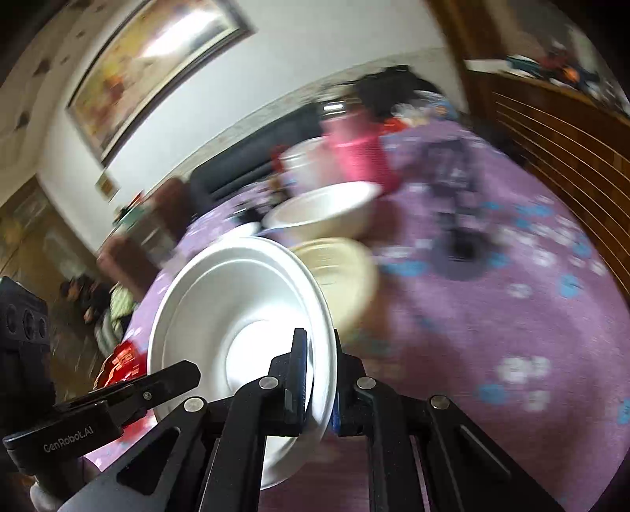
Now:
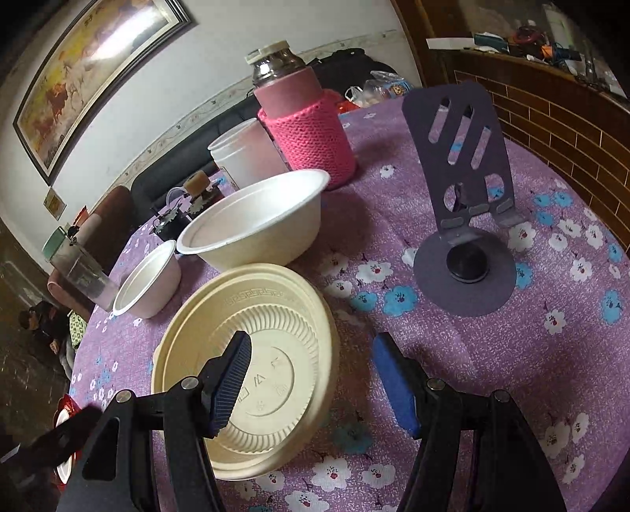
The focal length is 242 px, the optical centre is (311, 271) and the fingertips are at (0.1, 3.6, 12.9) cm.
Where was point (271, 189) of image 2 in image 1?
[336, 192]
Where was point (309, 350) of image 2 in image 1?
[355, 292]
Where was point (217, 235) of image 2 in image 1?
[300, 217]
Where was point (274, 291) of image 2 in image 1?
[334, 257]
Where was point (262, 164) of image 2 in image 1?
[327, 174]
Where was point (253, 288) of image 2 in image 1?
[321, 255]
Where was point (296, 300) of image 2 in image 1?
[350, 262]
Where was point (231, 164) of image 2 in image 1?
[301, 171]
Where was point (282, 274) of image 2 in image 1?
[342, 245]
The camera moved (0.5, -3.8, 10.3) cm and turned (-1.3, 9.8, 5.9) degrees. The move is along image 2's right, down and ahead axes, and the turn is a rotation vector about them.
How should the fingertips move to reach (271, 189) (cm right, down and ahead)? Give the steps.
Same point in image 1: (336, 192)
Lens distortion: too large to triangulate
Depth by eye ≈ 24.8 cm
Right of the camera ≈ -4.3 cm
Down from the camera ≈ -8.9 cm
Offset = (right, down, depth) − fingertips = (-4.3, -8.9, 24.8) − (0.1, 3.6, 12.9) = (-4.4, -12.5, 11.9) cm
Between the fingers? no
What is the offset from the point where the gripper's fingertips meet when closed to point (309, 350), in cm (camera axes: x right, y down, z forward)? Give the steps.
Same point in image 1: (355, 292)
Lens distortion: small
With the camera's turn undone = (355, 292) rotated by (1.3, -9.8, -5.9) degrees = (315, 284)
Parallax in y = 284 − 350 = -66 px
Pixels from centre = 284 − 271 = 13 px
Depth = (focal length × move down − pixels from centre × move ahead) / parallax = (242 × (-3.8) − 13 × 10.3) / (-66) = (-919.6 − 133.9) / (-66) = -1053.5 / (-66) = 16.0 cm
Right of the camera = (x − centre x) × depth / focal length = (309 − 311) × 16.0 / 242 = -0.1 cm
Down from the camera = (y − centre y) × depth / focal length = (350 − 271) × 16.0 / 242 = 5.2 cm
Offset = (right, down, depth) − fingertips = (-0.1, 5.2, 16.0) − (0.1, 3.6, 12.9) = (-0.2, 1.6, 3.1) cm
Between the fingers? no
